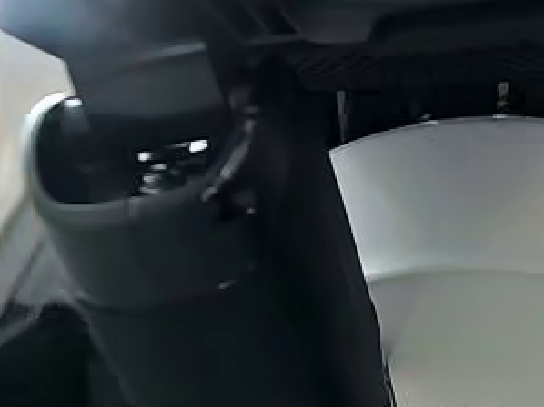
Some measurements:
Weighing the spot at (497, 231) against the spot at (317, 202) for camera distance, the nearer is the spot at (317, 202).
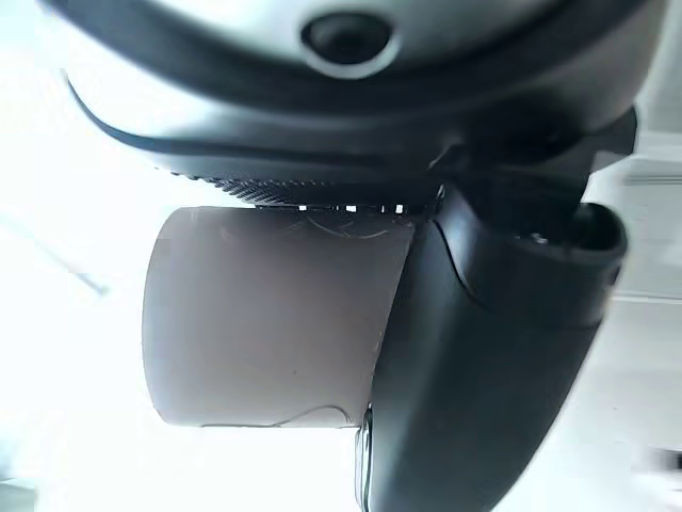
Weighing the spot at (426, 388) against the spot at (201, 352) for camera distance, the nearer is the spot at (426, 388).
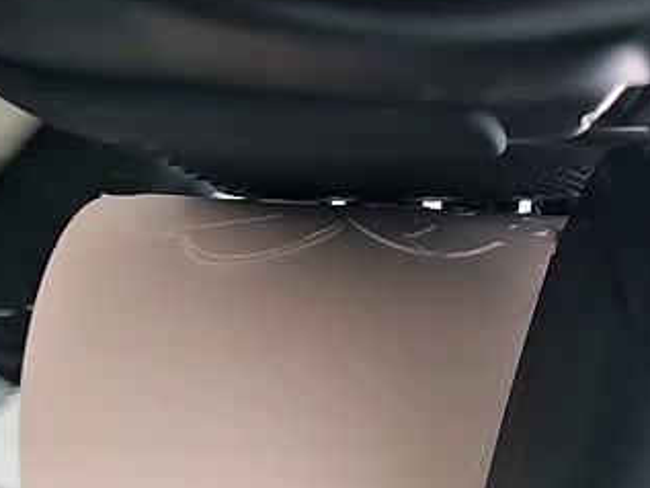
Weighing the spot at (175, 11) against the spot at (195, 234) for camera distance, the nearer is the spot at (175, 11).
